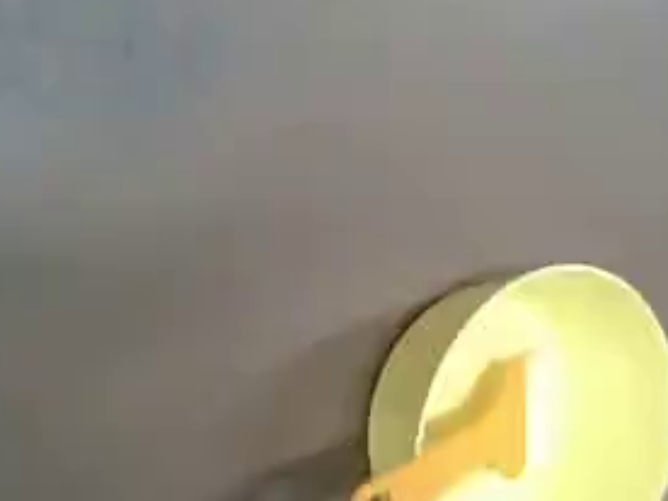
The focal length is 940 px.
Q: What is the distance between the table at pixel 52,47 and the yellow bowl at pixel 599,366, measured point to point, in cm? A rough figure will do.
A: Around 22 cm
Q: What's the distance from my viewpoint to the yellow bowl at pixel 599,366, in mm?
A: Around 343 mm
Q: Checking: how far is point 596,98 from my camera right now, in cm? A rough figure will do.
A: Around 36 cm
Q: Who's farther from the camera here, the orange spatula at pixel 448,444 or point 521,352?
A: Point 521,352
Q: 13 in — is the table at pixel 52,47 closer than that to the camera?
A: Yes
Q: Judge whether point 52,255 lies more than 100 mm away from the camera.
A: Yes
